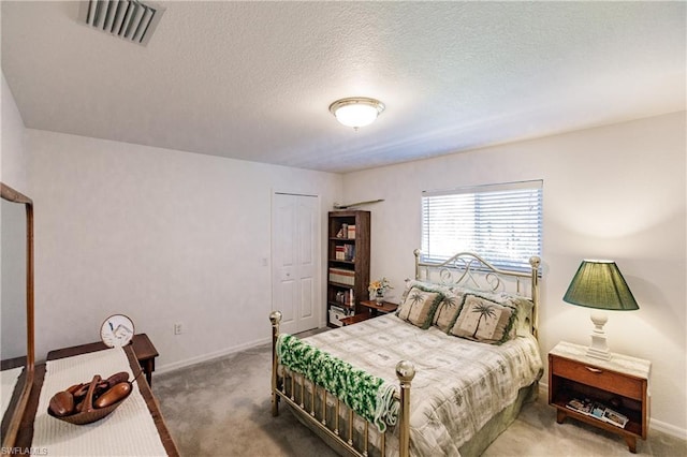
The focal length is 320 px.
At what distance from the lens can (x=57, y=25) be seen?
132cm

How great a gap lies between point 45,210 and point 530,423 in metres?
4.48

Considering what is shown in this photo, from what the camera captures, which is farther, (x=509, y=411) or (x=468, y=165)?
(x=468, y=165)

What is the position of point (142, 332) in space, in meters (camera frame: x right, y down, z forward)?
(-2.10, 1.08, 3.33)

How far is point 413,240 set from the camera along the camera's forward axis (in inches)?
162

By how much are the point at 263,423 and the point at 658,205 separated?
137 inches

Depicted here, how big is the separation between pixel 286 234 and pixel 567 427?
358cm

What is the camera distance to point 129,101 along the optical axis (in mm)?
2162

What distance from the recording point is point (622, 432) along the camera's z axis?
7.35 feet

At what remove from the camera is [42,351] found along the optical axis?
9.28 ft

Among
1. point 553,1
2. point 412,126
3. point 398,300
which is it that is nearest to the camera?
point 553,1

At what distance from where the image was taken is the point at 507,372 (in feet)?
7.94

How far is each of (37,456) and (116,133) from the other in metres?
2.67

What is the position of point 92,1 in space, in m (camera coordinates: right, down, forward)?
(-0.92, -0.83, 1.17)

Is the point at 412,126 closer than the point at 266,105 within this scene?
No

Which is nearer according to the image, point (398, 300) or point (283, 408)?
point (283, 408)

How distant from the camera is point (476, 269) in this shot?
349 centimetres

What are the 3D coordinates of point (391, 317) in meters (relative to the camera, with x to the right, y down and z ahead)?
(0.52, 0.97, 3.50)

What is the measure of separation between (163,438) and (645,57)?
275 cm

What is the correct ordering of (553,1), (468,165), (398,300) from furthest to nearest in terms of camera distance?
(398,300), (468,165), (553,1)

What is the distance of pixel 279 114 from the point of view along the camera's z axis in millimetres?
2396

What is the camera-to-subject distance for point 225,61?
1.62 m

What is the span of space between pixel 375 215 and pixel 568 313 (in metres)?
2.55
